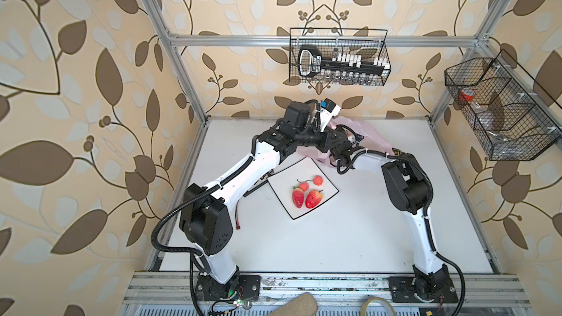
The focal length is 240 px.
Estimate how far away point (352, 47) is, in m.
0.938
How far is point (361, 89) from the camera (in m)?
1.130
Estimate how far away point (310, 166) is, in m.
1.036
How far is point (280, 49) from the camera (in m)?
0.978
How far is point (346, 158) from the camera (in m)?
0.816
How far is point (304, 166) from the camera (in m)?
1.038
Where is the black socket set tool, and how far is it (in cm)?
(311, 62), 85.9 cm
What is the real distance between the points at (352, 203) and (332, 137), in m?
0.374
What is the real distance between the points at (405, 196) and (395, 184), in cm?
3.7
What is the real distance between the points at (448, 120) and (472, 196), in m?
0.368
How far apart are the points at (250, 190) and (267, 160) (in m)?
0.457
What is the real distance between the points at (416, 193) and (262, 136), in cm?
40.9
